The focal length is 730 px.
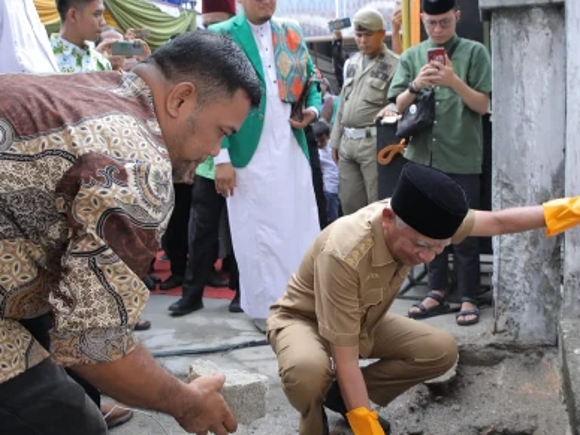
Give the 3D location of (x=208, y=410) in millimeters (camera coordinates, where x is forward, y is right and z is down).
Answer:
(1781, -198, 470)

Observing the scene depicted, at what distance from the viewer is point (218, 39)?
1.81 meters

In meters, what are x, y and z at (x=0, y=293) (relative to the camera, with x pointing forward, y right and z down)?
(1.59, -0.62, 0.16)

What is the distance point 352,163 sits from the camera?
558 centimetres

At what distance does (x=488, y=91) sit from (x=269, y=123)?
1.35 metres

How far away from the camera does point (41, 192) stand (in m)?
1.52

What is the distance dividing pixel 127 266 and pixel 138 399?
0.34m

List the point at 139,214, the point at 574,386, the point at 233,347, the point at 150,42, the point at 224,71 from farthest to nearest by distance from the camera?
1. the point at 150,42
2. the point at 233,347
3. the point at 574,386
4. the point at 224,71
5. the point at 139,214

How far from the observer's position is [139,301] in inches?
59.7

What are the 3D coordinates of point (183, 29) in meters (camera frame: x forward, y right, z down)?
(13.25, -1.91, -3.36)

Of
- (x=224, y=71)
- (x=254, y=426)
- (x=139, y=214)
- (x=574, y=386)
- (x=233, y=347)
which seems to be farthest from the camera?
(x=233, y=347)

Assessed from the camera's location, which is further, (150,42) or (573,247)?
(150,42)

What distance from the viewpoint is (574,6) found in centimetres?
342

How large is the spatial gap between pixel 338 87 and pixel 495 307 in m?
8.41

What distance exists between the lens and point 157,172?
5.06 ft

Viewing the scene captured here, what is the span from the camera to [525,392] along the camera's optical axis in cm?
346

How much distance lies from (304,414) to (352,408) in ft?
0.97

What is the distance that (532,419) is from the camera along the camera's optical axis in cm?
320

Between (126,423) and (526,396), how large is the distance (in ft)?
6.13

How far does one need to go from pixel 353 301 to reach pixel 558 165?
157 cm

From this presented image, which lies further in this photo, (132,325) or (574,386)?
(574,386)

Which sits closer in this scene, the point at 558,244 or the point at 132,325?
the point at 132,325

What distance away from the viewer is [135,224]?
4.83 ft
